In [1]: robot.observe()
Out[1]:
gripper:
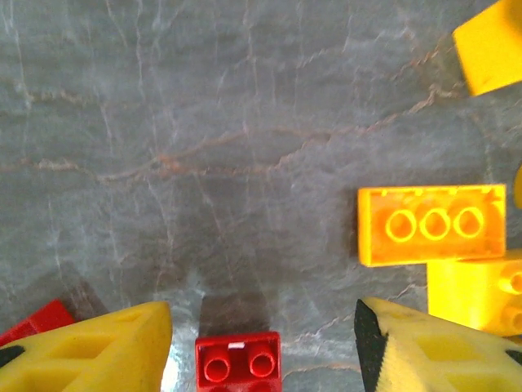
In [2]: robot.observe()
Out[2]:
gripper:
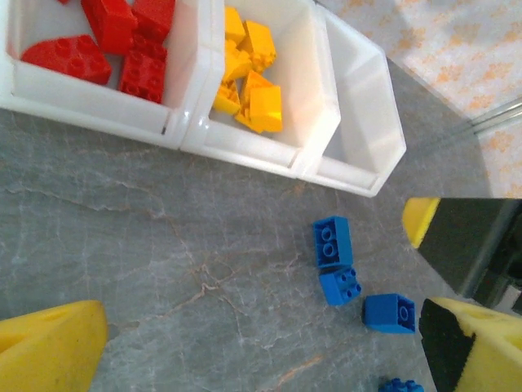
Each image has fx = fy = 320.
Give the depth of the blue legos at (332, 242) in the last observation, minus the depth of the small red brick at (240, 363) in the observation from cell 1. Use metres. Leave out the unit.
0.208
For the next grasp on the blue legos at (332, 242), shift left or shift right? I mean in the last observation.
right
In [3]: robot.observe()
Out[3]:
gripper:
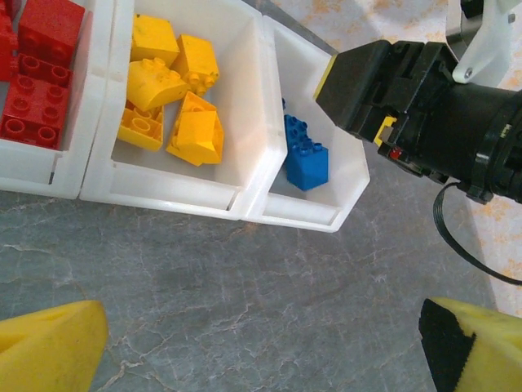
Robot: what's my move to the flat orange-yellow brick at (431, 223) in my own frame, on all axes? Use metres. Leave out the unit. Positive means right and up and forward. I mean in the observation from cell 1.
0.072, 0.003, 0.049
